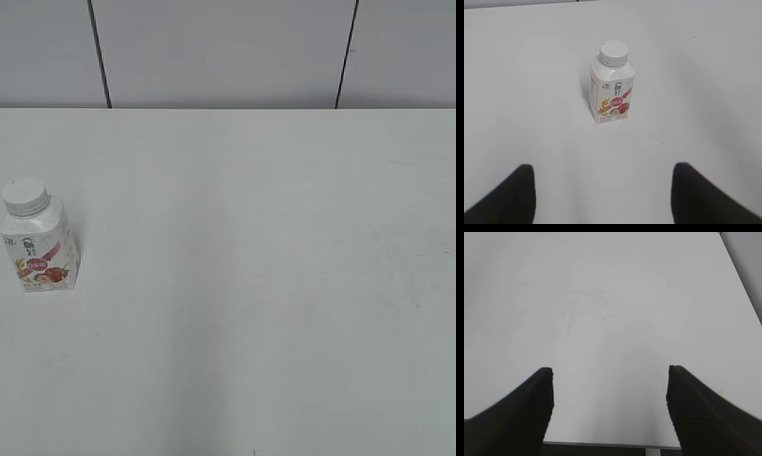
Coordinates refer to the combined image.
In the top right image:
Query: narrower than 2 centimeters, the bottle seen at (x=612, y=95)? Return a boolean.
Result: False
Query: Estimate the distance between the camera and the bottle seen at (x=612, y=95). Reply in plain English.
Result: The camera is separated from the bottle seen at (x=612, y=95) by 36.5 centimeters.
